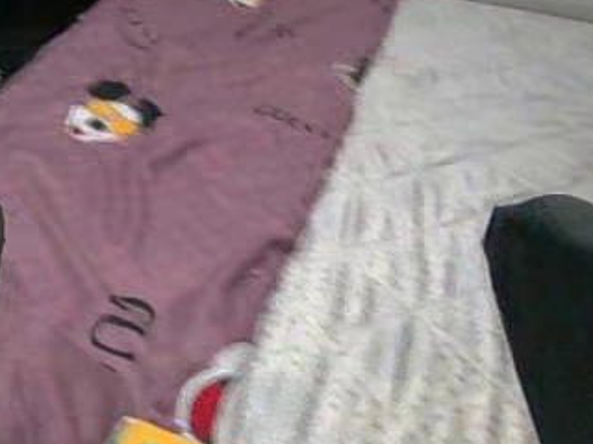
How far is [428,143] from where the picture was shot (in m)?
0.950

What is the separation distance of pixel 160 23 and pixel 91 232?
48.8cm

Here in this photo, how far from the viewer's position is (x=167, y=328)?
58.8 centimetres

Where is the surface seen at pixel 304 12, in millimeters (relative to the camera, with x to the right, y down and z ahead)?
(11, -326, 1167)

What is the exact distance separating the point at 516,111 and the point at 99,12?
60.4cm

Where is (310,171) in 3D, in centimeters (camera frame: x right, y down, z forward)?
(1.3, -5.6, 82.9)

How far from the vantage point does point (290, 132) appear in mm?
879

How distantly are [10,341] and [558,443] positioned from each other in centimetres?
46.9

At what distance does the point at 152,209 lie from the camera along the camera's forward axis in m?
0.718

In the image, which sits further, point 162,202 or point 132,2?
point 132,2

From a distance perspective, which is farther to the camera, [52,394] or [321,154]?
[321,154]

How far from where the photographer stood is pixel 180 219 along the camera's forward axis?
2.338 feet

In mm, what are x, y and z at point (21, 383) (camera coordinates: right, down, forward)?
(-178, 106, 474)

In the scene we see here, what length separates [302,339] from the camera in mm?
641

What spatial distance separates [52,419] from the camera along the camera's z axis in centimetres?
47.7

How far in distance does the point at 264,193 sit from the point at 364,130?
0.748 feet

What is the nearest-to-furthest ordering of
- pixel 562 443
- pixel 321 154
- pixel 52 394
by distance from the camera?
pixel 562 443 → pixel 52 394 → pixel 321 154

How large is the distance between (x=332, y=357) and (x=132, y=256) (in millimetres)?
192

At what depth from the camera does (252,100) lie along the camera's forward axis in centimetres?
92.2

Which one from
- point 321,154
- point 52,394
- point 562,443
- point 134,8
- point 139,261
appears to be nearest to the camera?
point 562,443

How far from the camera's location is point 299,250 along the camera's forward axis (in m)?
0.735
